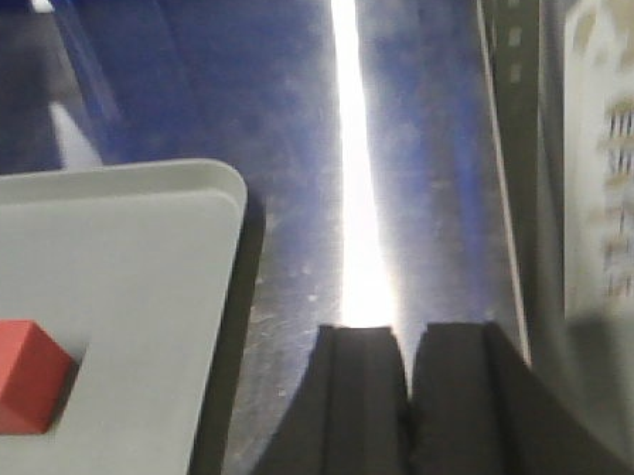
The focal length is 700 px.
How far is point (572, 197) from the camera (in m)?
0.938
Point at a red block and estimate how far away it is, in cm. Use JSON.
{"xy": [10, 365], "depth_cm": 27.8}
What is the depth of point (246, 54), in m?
0.457
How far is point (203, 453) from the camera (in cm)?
28.3
